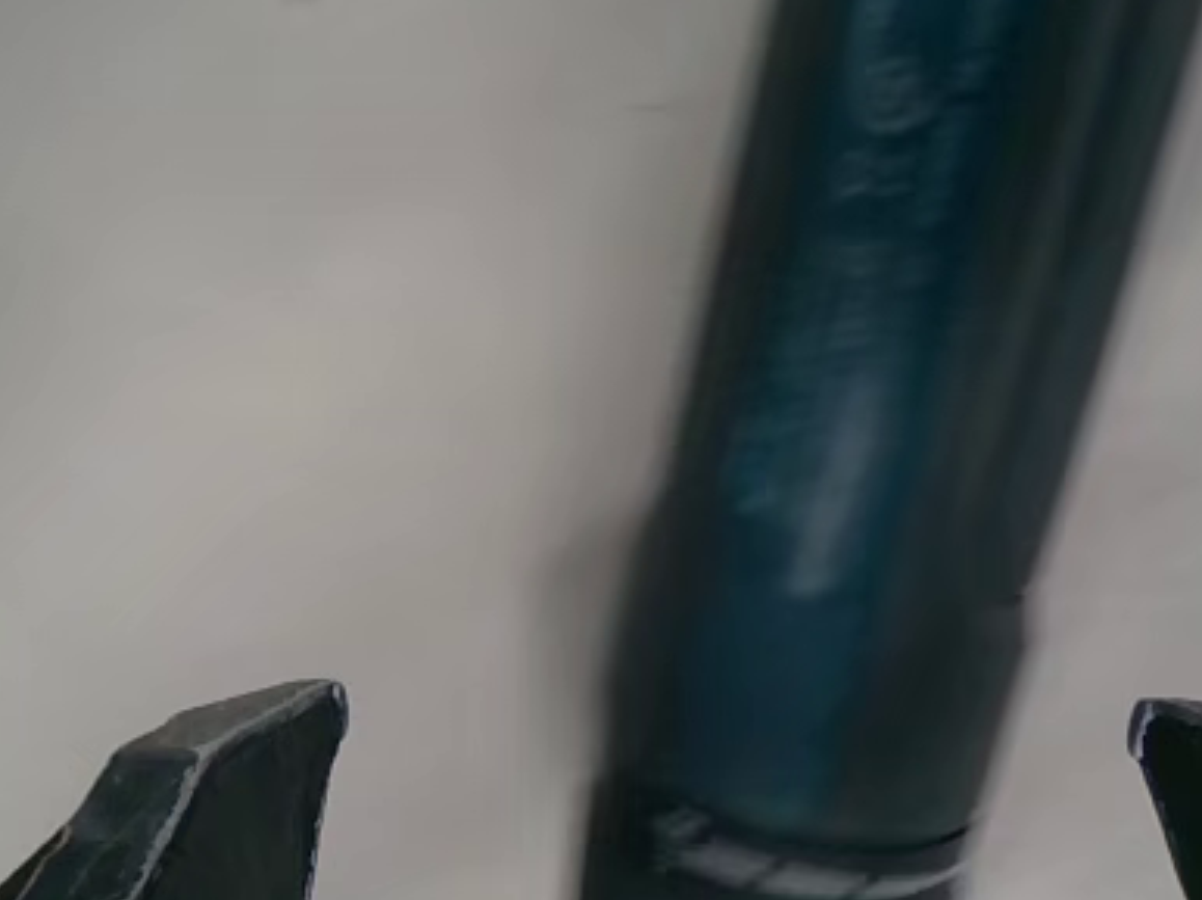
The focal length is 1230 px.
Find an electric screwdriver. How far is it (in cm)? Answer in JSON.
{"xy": [988, 4], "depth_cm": 9.0}
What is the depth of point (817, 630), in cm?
9.7
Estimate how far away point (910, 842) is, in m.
0.10
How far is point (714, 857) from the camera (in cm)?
10.5
